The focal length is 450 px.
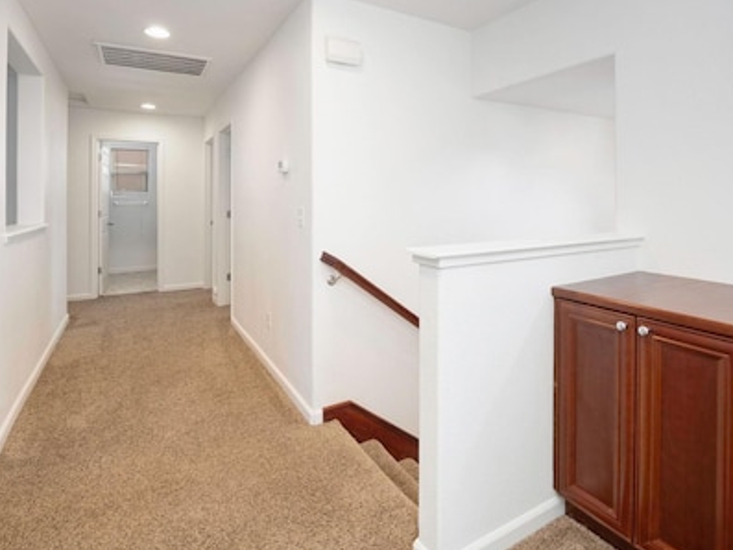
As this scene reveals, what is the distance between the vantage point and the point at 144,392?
9.93ft

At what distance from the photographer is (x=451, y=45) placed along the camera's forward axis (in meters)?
2.92

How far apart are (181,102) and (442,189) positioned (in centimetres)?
381

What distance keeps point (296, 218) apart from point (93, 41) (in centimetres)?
216

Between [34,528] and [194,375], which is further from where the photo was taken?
[194,375]

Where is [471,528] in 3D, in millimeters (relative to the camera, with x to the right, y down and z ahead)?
(369, 865, 1644)

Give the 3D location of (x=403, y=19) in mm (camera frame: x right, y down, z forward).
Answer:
(239, -1660, 2702)

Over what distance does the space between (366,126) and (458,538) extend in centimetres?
209

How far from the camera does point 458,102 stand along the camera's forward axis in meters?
3.01

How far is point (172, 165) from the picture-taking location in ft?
19.8

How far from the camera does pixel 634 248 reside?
2090 millimetres

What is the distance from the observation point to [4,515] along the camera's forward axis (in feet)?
6.23

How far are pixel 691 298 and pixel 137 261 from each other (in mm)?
7673

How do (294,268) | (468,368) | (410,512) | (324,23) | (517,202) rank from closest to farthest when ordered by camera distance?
(468,368)
(410,512)
(324,23)
(294,268)
(517,202)

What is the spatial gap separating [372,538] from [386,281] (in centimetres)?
143

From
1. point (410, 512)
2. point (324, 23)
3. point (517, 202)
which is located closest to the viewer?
point (410, 512)

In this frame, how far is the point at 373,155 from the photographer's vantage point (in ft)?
8.80

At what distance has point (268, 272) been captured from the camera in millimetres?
3351

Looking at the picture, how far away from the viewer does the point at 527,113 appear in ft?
11.1

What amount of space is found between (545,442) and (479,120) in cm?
222

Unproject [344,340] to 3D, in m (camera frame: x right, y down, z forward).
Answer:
(-0.13, 0.37, 2.72)

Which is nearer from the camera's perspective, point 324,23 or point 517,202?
point 324,23
